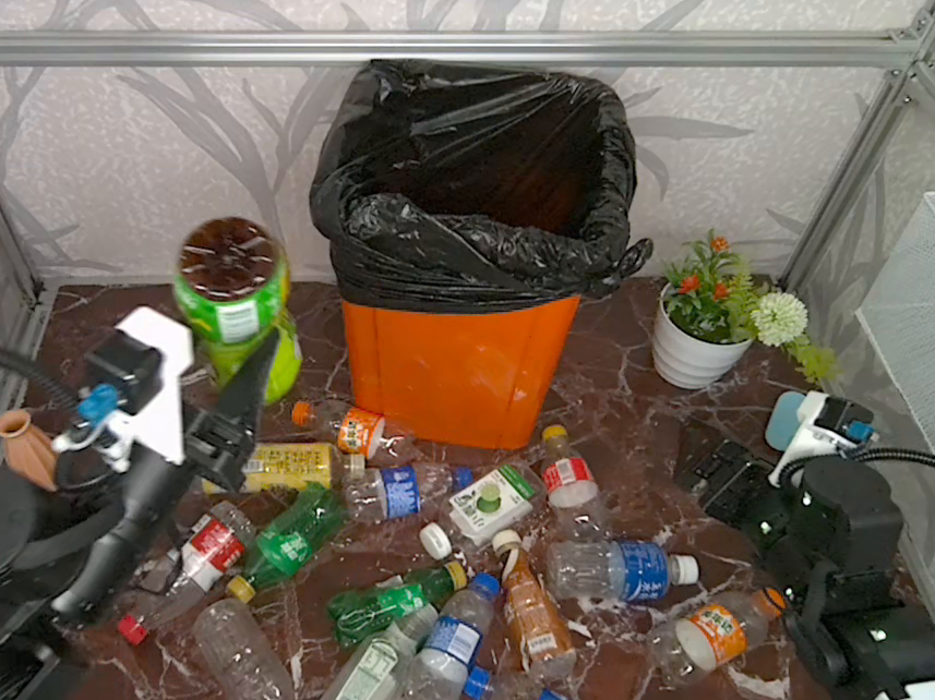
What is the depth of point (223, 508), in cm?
90.9
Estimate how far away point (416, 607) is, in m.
0.851
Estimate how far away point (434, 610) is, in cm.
87.4
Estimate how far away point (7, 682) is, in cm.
41.6
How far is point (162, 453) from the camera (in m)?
0.455
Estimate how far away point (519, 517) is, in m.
0.962
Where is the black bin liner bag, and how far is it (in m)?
(435, 185), 1.027 m
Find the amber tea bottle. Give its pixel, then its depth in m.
(540, 634), 0.827 m
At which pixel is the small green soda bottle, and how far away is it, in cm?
(348, 616), 83.7 cm
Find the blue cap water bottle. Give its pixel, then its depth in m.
(439, 670), 0.818 m
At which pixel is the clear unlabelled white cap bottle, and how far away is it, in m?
(243, 660), 0.816 m
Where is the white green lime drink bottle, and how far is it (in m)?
(502, 495), 0.956 m
